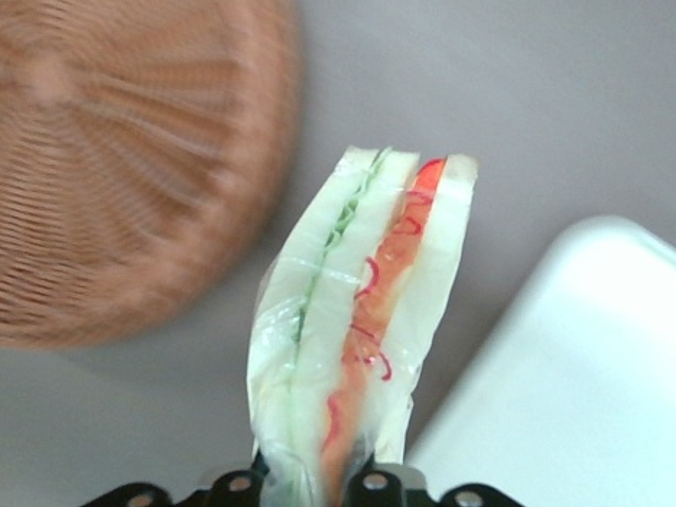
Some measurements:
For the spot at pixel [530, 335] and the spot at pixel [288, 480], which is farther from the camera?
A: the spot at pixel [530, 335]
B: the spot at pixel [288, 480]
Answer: A: the spot at pixel [530, 335]
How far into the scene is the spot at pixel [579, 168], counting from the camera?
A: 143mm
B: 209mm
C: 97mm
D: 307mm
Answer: D: 307mm
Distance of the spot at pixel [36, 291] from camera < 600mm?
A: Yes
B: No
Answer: A: Yes
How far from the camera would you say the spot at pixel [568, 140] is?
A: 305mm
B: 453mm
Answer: A: 305mm
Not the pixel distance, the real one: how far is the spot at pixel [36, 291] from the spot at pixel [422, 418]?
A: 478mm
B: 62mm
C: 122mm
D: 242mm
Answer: D: 242mm
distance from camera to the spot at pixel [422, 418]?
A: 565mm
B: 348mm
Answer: B: 348mm
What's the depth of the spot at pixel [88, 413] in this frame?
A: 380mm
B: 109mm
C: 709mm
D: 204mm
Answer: A: 380mm
